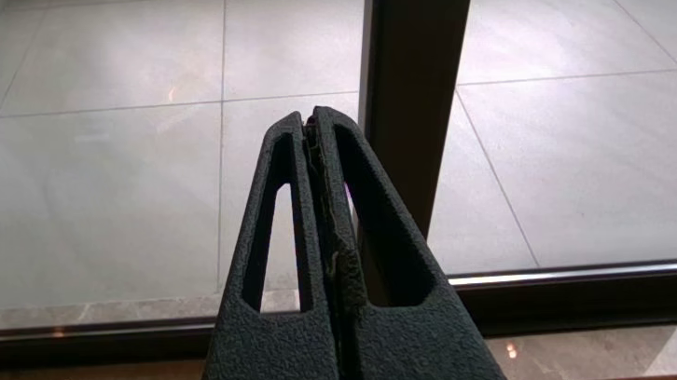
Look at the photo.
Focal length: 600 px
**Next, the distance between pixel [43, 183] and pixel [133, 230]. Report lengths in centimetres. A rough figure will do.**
approx 27 cm

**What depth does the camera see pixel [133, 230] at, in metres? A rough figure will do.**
1.26 m.

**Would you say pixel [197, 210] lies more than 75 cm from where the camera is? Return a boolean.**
True

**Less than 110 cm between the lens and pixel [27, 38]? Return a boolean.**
False

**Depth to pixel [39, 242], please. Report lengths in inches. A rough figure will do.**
48 in from the camera.

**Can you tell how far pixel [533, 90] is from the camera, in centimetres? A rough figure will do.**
Its depth is about 160 cm.

